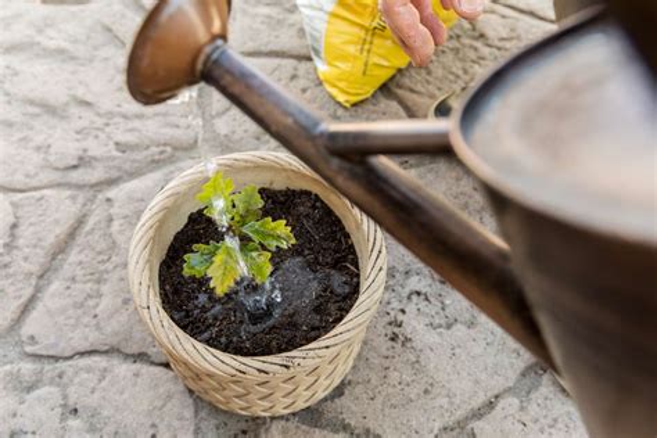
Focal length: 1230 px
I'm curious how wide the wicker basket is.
~23.7 cm

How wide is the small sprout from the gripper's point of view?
~10.0 cm

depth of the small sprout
~110.5 cm

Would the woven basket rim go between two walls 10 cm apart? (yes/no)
No

